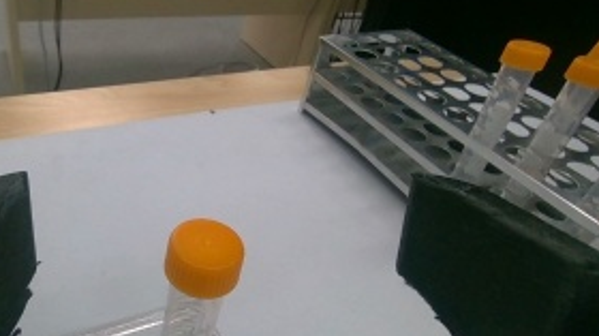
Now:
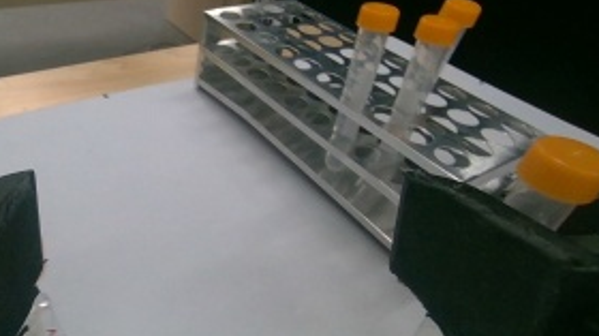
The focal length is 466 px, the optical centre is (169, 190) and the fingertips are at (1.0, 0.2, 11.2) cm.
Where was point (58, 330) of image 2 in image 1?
[217, 335]
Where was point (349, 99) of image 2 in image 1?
[480, 135]
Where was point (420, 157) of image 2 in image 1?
[562, 201]
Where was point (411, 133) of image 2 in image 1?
[546, 175]
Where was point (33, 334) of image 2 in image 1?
out of view
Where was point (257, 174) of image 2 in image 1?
[366, 203]
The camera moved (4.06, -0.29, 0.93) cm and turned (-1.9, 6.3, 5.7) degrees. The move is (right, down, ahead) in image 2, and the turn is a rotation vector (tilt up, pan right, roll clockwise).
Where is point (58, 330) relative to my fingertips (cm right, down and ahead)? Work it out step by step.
Match in image 1: (217, 335)
Lens distortion: small
Corrected for the turn = (217, 335) rotated by (1.9, -6.3, -5.7) degrees = (179, 314)
Parallax in x = 179 - 58 = 121 px
Pixels from centre = 179 - 169 = 10 px
Depth = (focal length × move right - pixels from centre × move ahead) / parallax = (466 × 4.06 - 10 × 0.93) / 121 = (1891.96 - 9.3) / 121 = 1882.66 / 121 = 15.6 cm
Right of the camera = (x - centre x) × depth / focal length = (58 - 169) × 15.6 / 466 = -3.7 cm
Down from the camera = (y - centre y) × depth / focal length = (330 - 190) × 15.6 / 466 = 4.7 cm
From the fingertips = (right, down, depth) - fingertips = (-3.7, 4.7, 15.6) - (1.0, 0.2, 11.2) = (-4.7, 4.5, 4.4) cm
Between the fingers? no
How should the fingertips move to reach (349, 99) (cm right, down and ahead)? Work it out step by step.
Match in image 1: (480, 135)
Lens distortion: small
Corrected for the turn = (480, 135) rotated by (1.9, -6.3, -5.7) degrees = (405, 97)
Parallax in x = 405 - 349 = 56 px
Pixels from centre = 405 - 169 = 236 px
Depth = (focal length × move right - pixels from centre × move ahead) / parallax = (466 × 4.06 - 236 × 0.93) / 56 = (1891.96 - 219.48) / 56 = 1672.48 / 56 = 29.9 cm
Right of the camera = (x - centre x) × depth / focal length = (349 - 169) × 29.9 / 466 = 11.5 cm
Down from the camera = (y - centre y) × depth / focal length = (99 - 190) × 29.9 / 466 = -5.8 cm
From the fingertips = (right, down, depth) - fingertips = (11.5, -5.8, 29.9) - (1.0, 0.2, 11.2) = (10.5, -6.0, 18.7) cm
Between the fingers? no
